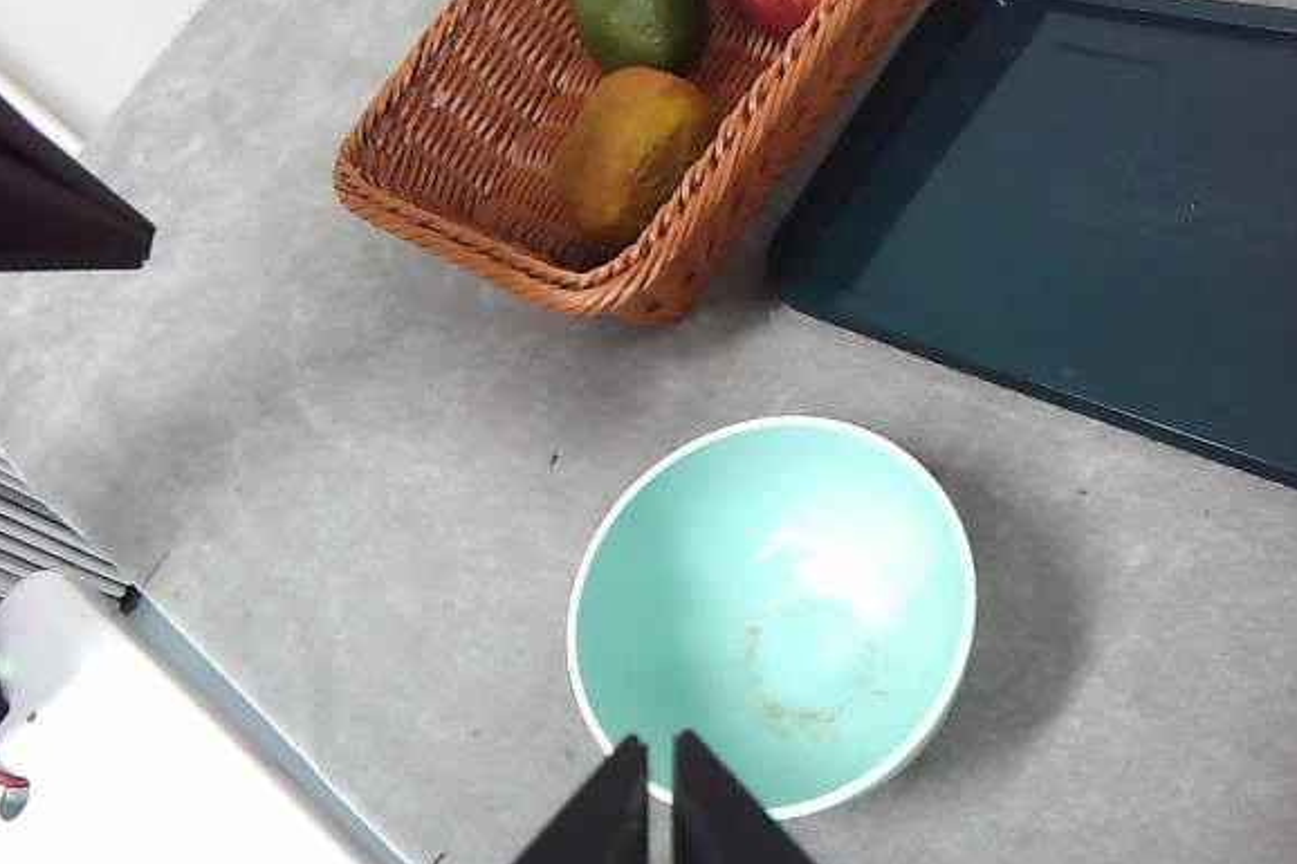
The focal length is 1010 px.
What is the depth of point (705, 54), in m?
0.454
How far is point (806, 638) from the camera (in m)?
0.334
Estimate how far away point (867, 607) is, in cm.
33.2
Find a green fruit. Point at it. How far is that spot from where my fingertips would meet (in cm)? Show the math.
Where the fingertips would meet: at (663, 767), depth: about 12.3 cm
Green fruit: at (638, 23), depth: about 42.1 cm
Ahead = object depth - fingertip depth = 42.1 - 12.3 = 29.8 cm
Right of the fingertips: about -0.8 cm
Down from the fingertips: about -23.7 cm
Straight-line distance = sqrt(ahead^2 + right^2 + down^2) = sqrt(29.8^2 + (-0.8)^2 + (-23.7)^2) = 38.1 cm
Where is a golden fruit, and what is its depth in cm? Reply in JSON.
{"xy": [631, 149], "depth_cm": 38.5}
